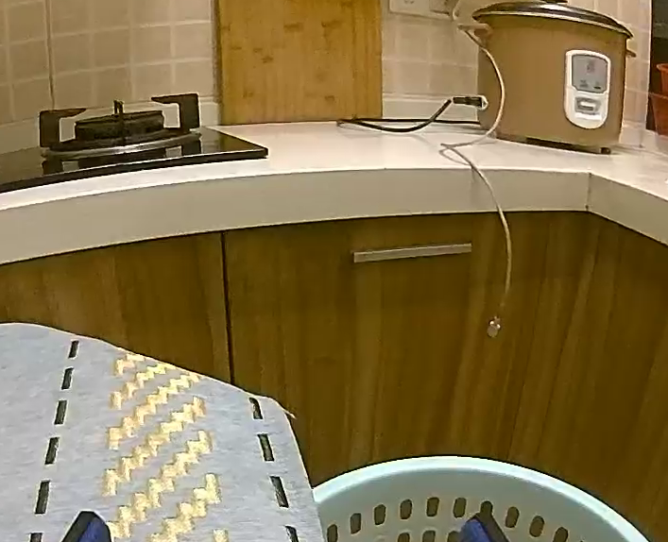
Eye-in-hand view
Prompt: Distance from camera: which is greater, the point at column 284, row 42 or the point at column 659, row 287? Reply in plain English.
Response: the point at column 284, row 42

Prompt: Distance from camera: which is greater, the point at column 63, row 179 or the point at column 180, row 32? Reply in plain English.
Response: the point at column 180, row 32

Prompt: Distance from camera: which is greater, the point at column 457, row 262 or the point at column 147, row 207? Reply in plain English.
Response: the point at column 457, row 262

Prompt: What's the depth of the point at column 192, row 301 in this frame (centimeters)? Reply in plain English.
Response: 55.2 cm or so.

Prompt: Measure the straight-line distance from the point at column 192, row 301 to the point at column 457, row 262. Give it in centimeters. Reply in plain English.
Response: Estimated: 29.6 cm.

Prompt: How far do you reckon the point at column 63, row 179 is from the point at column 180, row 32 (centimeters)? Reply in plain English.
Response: ~57.5 cm

